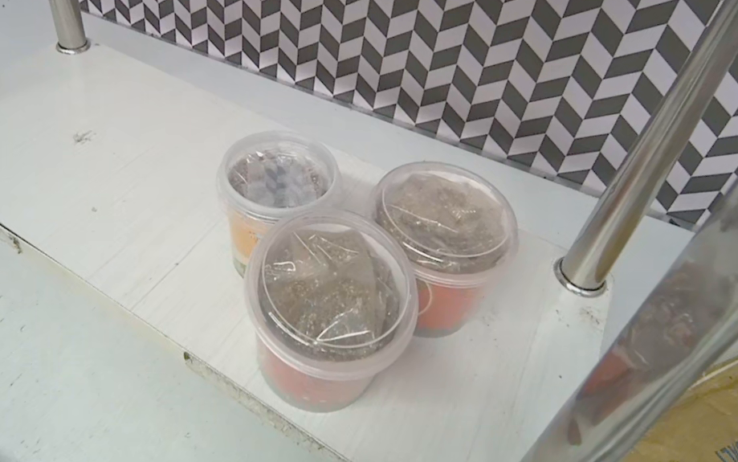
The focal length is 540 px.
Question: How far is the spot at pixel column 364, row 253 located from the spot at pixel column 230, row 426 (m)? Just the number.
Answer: 0.141

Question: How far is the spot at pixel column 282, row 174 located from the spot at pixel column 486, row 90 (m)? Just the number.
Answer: 0.294

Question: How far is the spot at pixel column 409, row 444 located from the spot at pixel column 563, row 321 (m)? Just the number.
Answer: 0.129

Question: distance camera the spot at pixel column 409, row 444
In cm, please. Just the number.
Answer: 27.7

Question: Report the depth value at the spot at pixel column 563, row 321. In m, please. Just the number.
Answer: 0.352

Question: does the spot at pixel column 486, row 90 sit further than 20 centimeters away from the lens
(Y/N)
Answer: Y

